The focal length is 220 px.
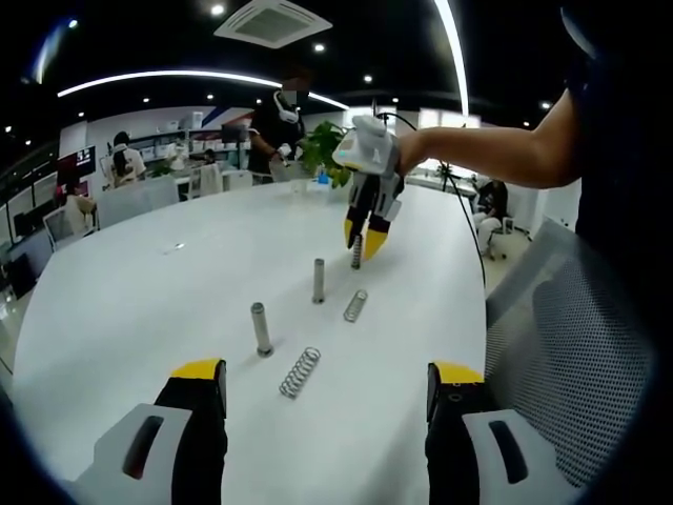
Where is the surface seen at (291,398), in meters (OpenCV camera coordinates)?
(-0.035, 0.115, 0.157)

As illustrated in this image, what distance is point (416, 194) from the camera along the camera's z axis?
1.29 m

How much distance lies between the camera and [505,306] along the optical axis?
25.8 centimetres

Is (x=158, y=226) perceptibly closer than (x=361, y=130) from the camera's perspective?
No

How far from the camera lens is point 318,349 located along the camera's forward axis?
0.687ft

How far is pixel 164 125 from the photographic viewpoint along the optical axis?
288.5 cm

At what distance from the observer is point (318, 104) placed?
4.95m

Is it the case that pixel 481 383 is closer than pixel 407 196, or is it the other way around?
pixel 481 383

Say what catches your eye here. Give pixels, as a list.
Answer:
- grey mesh chair (589,359)

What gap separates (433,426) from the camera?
0.06 meters

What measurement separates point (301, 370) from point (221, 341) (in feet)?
0.31

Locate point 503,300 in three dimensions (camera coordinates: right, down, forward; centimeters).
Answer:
(26.2, 6.2, 26.7)

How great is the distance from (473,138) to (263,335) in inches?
14.69

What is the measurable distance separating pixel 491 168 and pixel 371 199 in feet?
0.67

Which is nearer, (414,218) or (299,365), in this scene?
(299,365)

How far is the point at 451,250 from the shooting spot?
46.9cm

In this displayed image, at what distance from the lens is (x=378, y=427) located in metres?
0.13

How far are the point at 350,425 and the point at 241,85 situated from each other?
549.3 centimetres
